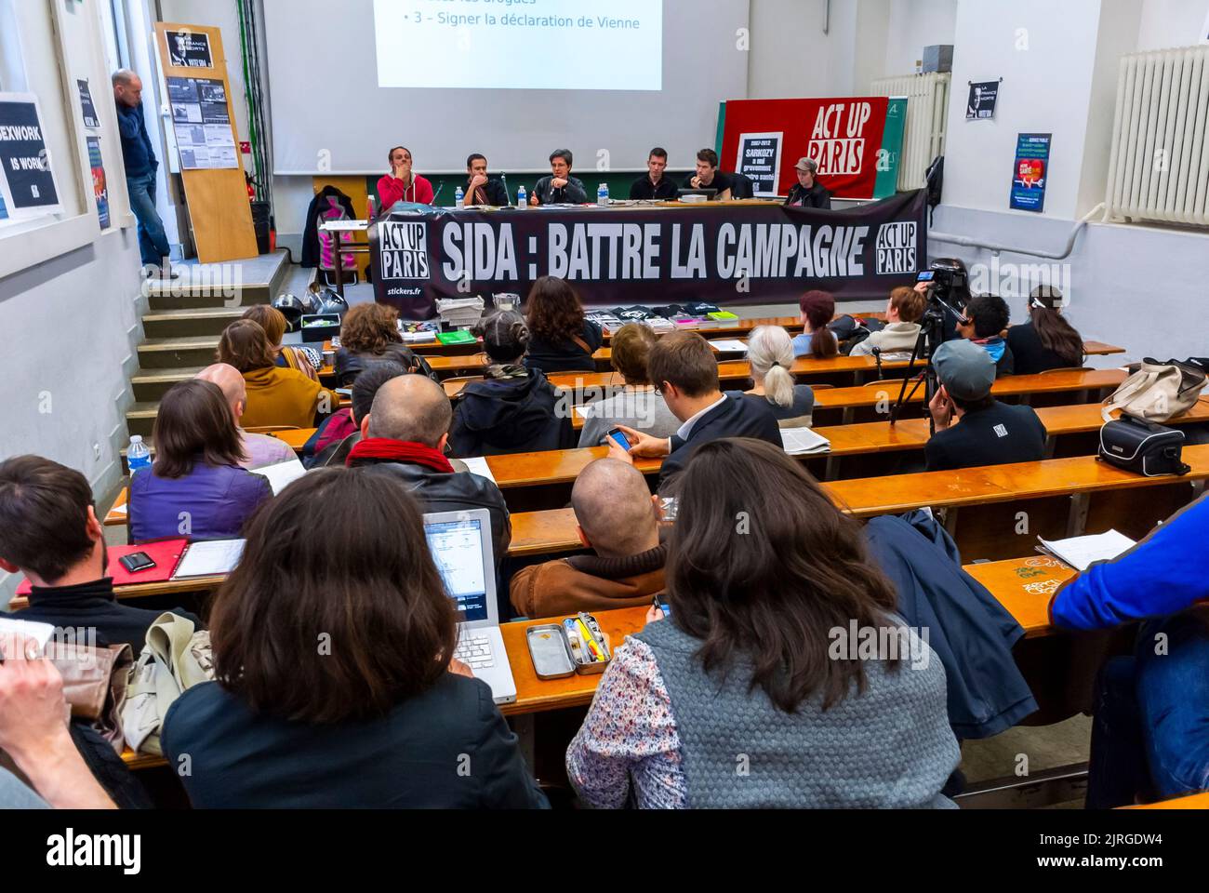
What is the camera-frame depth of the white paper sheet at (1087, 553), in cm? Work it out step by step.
Opposite edges: (1046, 553), (1135, 542)
Physical size across the line of sight: about 23.5 cm
Apparent size = sqrt((1135 - 1046)^2 + (553 - 542)^2) = 90 px
Focal length: about 890 px
Depth = focal length * physical size / apparent size = 890 * 23.5 / 90 = 232.4 cm
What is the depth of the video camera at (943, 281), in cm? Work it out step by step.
Opposite edges: (918, 273), (968, 302)
Physical size across the line of sight: about 27.9 cm
Apparent size = sqrt((968 - 918)^2 + (302 - 273)^2) = 58 px
Depth = focal length * physical size / apparent size = 890 * 27.9 / 58 = 428.1 cm
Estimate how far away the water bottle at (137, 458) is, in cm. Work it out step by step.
Opposite edges: (134, 434), (134, 474)
Physical size across the line of sight: about 15.8 cm
Apparent size = 474 - 434 = 40 px
Depth = focal length * physical size / apparent size = 890 * 15.8 / 40 = 351.6 cm
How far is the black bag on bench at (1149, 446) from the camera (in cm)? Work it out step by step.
Opposite edges: (1098, 443), (1189, 468)
Physical size across the line of sight: about 30.4 cm
Apparent size = sqrt((1189 - 1098)^2 + (468 - 443)^2) = 94 px
Depth = focal length * physical size / apparent size = 890 * 30.4 / 94 = 287.8 cm
